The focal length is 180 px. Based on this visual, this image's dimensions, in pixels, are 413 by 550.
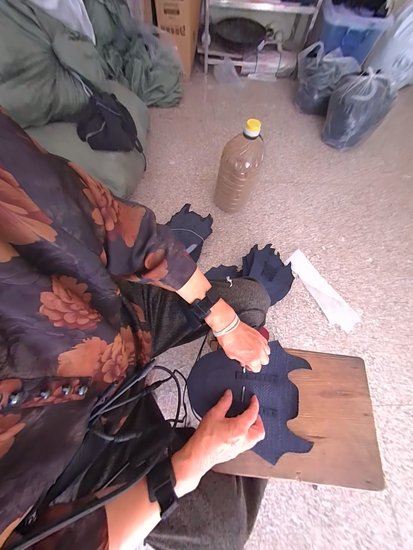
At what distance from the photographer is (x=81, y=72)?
783 mm

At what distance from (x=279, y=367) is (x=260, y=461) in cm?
16.8

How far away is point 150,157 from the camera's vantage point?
1066 mm

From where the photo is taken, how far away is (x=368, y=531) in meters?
0.597

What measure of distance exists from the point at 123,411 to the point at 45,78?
123.7 cm

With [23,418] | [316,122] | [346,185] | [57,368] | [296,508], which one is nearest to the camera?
[23,418]

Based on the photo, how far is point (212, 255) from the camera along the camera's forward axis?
0.918m

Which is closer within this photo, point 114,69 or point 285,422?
point 285,422

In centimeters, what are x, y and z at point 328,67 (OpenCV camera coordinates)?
(72.8, -123.5, 106.3)

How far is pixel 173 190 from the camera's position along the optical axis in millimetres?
1015

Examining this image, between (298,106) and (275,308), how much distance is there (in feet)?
4.382

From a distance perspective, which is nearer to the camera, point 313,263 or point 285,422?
point 285,422

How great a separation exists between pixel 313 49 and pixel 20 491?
1966 mm

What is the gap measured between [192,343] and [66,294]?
0.670 meters

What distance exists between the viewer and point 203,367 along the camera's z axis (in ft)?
1.257

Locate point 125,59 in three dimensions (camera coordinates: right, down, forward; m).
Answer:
(-0.508, -1.357, 1.126)

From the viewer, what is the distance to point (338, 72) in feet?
3.502

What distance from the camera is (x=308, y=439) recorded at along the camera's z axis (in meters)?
0.349

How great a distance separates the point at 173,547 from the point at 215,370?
24.3 centimetres

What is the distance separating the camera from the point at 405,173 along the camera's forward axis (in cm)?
112.4

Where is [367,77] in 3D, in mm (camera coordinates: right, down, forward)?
(854, -1052, 948)

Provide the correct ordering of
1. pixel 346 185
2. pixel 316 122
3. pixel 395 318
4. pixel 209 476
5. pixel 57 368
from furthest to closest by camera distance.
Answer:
1. pixel 316 122
2. pixel 346 185
3. pixel 395 318
4. pixel 209 476
5. pixel 57 368

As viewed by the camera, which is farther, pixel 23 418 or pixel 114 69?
pixel 114 69
